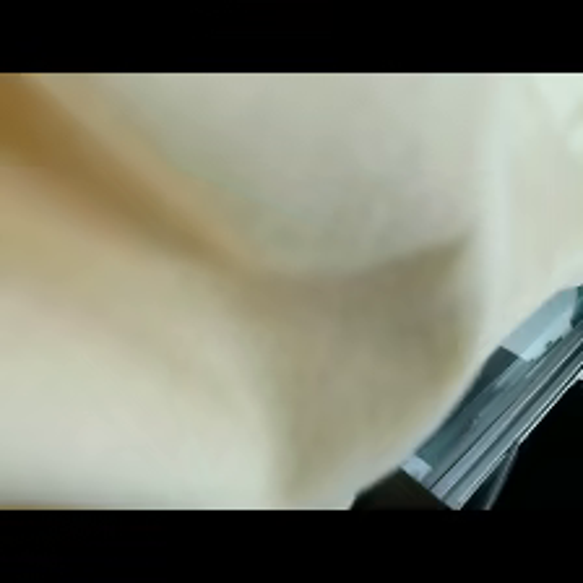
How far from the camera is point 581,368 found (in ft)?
1.754

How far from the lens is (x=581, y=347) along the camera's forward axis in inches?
21.34

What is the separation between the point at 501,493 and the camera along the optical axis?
571 mm

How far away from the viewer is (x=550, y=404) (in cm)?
50.0

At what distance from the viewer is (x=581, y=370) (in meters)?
0.532

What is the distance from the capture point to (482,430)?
45.8cm
